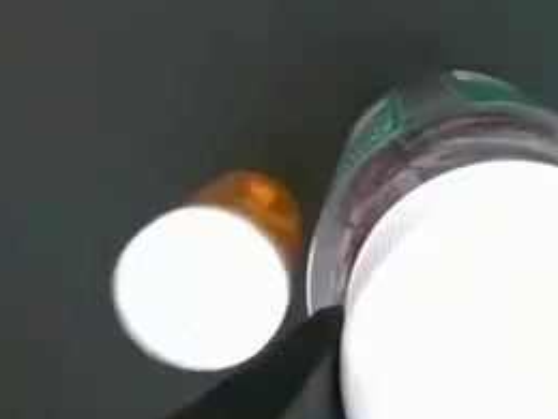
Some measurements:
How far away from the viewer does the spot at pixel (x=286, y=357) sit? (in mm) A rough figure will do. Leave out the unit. 87
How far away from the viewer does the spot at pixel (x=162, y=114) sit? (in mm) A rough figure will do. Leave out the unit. 266
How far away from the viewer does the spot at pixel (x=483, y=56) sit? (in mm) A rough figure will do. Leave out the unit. 243
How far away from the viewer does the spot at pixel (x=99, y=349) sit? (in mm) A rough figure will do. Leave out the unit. 295
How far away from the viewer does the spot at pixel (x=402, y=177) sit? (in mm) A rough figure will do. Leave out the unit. 113
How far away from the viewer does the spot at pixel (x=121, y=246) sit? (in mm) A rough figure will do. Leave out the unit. 282
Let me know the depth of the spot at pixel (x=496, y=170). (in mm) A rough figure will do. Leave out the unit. 93
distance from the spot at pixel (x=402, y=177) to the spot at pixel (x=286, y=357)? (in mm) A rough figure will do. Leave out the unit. 40
